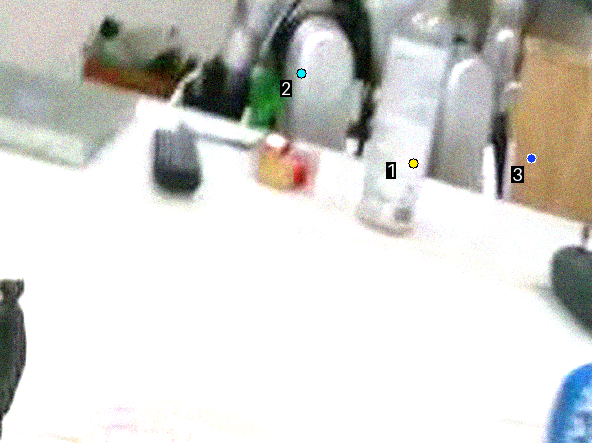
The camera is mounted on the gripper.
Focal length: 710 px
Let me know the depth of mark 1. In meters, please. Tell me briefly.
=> 0.665 m, roughly.
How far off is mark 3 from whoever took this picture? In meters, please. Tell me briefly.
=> Around 2.129 m.
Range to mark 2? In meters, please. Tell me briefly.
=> Looks like 0.927 m.
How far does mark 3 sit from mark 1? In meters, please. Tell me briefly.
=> Best guess: 1.576 m.
